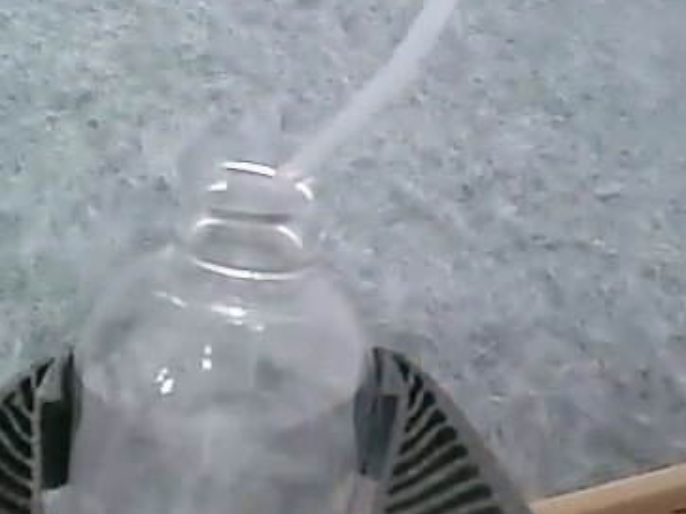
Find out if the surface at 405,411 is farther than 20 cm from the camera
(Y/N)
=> N
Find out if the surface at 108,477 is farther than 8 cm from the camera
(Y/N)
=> Y
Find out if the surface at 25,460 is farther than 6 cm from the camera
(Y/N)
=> Y
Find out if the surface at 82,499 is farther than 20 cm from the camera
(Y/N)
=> N
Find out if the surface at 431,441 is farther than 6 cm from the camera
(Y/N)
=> Y
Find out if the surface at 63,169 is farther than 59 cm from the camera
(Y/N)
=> N
